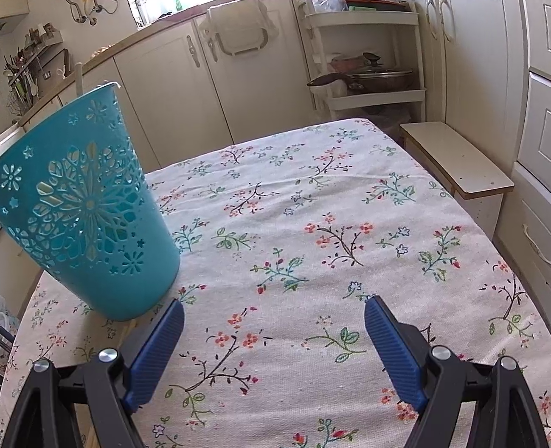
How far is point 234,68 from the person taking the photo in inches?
33.59

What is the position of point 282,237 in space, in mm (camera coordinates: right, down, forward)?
(6, 11, 208)

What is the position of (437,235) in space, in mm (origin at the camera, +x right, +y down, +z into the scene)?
(119, 8, 166)

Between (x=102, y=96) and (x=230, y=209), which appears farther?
(x=230, y=209)

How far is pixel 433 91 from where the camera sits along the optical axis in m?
0.66

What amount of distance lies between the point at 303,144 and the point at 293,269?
19.3 centimetres

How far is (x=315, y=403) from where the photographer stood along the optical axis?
10.8 cm

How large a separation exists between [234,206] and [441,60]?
77.0 centimetres

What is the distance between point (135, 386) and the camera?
0.194 feet

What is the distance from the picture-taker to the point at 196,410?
0.12m

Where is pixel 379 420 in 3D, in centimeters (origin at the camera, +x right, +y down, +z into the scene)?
(5.0, 9.4, 9.1)

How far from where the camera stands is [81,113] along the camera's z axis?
10.2cm

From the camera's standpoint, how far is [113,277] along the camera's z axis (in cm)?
15.1

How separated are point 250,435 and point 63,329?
0.695 feet

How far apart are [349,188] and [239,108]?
0.88 meters

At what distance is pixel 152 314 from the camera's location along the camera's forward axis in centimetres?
17.8

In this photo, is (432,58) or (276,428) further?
(432,58)

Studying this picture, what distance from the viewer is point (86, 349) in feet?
0.52

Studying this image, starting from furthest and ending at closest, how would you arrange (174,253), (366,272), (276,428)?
1. (174,253)
2. (366,272)
3. (276,428)

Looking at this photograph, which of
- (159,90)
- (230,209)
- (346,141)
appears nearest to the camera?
(230,209)

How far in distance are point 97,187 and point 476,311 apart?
235mm

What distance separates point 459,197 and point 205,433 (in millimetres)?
568

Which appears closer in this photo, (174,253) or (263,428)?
(263,428)
